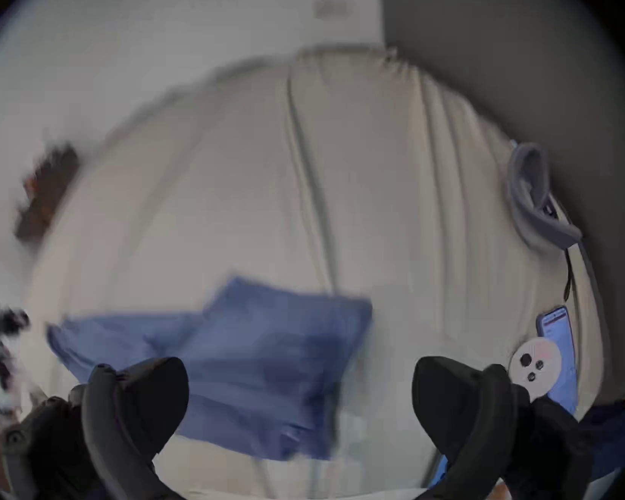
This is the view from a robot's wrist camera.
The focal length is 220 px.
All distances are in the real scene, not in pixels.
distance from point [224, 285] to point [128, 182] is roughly 57.0cm
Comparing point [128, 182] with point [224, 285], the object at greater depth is point [128, 182].
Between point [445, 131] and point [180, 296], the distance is 58.0cm.
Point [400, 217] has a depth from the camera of 27.4cm.
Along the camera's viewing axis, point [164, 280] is 28.3cm out.
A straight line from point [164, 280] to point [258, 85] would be 78.0cm long.
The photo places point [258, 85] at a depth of 66.1cm.
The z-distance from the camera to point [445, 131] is 36.4cm.
